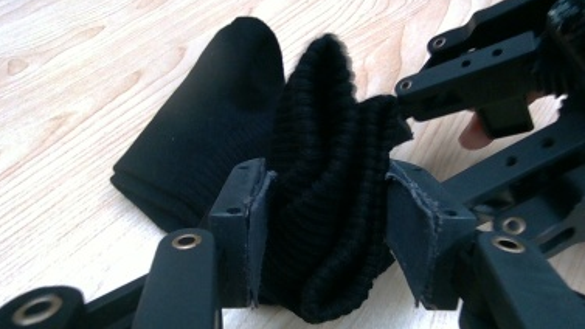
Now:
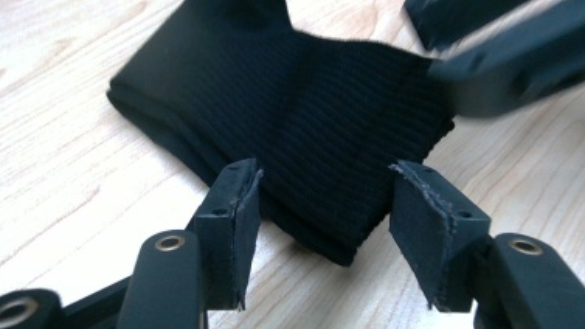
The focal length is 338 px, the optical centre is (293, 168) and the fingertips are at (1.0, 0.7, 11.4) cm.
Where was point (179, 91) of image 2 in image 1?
[187, 182]
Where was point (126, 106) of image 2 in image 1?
[132, 194]
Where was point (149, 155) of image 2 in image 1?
[153, 241]
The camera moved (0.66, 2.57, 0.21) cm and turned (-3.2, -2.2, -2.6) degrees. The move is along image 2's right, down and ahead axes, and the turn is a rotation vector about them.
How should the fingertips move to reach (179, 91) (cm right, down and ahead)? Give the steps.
In image 1: (187, 182)
Lens distortion: small
Corrected for the turn = (187, 182) rotated by (3.2, 2.2, 2.6) degrees = (201, 159)
Parallax in y = 159 - 91 = 68 px
Pixels from centre = 159 - 168 = -9 px
Depth = (focal length * move down - pixels from centre * move ahead) / parallax = (338 * 2.57 - (-9) * 0.21) / 68 = (868.66 - (-1.89)) / 68 = 870.55 / 68 = 12.8 cm
Right of the camera = (x - centre x) * depth / focal length = (179 - 293) * 12.8 / 338 = -4.3 cm
Down from the camera = (y - centre y) * depth / focal length = (91 - 168) * 12.8 / 338 = -2.9 cm
From the fingertips = (right, down, depth) - fingertips = (-4.3, -2.9, 12.8) - (1.0, 0.7, 11.4) = (-5.3, -3.6, 1.4) cm
Would the fingertips close on that exact spot? no
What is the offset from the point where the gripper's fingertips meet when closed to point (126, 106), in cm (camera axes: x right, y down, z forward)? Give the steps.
In image 1: (132, 194)
Lens distortion: small
Corrected for the turn = (132, 194) rotated by (3.2, 2.2, 2.6) degrees = (147, 168)
Parallax in y = 168 - 106 = 62 px
Pixels from centre = 168 - 168 = 0 px
Depth = (focal length * move down - pixels from centre * move ahead) / parallax = (338 * 2.57 - 0 * 0.21) / 62 = (868.66 - 0) / 62 = 868.66 / 62 = 14.0 cm
Right of the camera = (x - centre x) * depth / focal length = (126 - 293) * 14.0 / 338 = -6.9 cm
Down from the camera = (y - centre y) * depth / focal length = (106 - 168) * 14.0 / 338 = -2.6 cm
From the fingertips = (right, down, depth) - fingertips = (-6.9, -2.6, 14.0) - (1.0, 0.7, 11.4) = (-7.9, -3.3, 2.6) cm
Would the fingertips close on that exact spot? no
